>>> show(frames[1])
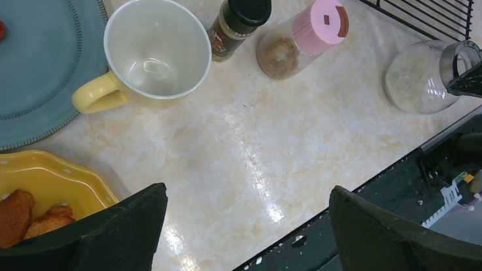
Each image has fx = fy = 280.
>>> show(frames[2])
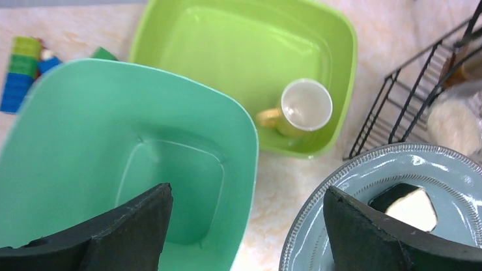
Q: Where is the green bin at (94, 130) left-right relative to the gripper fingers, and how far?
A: Left 7.5 inches
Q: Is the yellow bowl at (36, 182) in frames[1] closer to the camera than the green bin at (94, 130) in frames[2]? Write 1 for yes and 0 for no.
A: 1
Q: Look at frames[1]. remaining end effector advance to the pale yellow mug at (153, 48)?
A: About 7.5 inches
